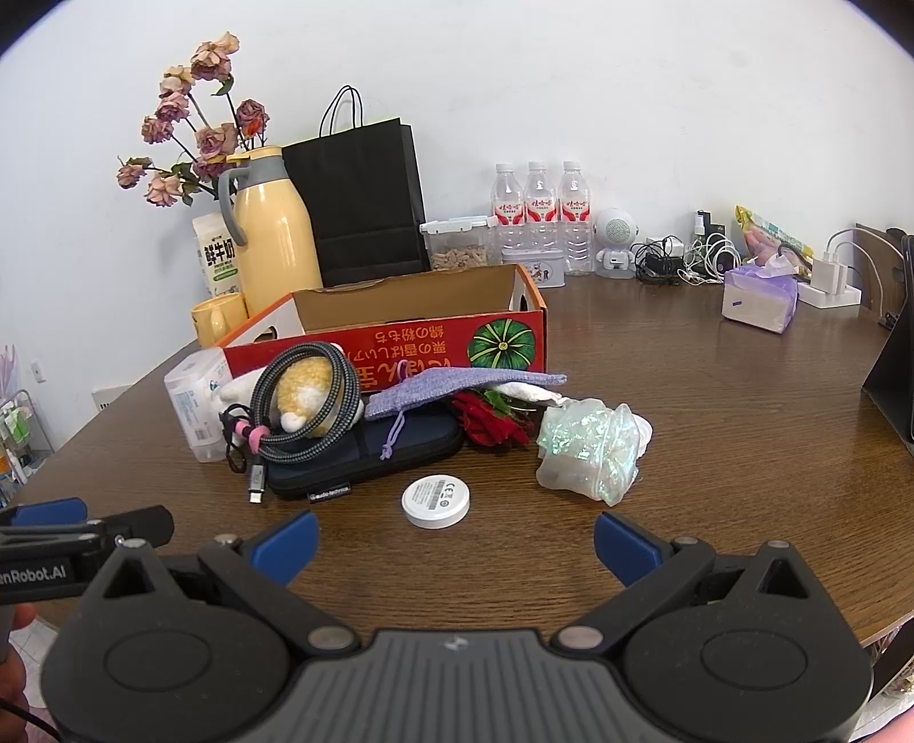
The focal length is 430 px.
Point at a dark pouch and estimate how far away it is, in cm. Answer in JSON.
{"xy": [433, 434], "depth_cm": 29.0}
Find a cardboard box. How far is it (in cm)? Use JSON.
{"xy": [427, 334], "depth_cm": 36.0}
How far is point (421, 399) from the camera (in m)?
0.287
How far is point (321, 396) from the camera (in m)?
0.266
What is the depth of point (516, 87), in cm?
63.6
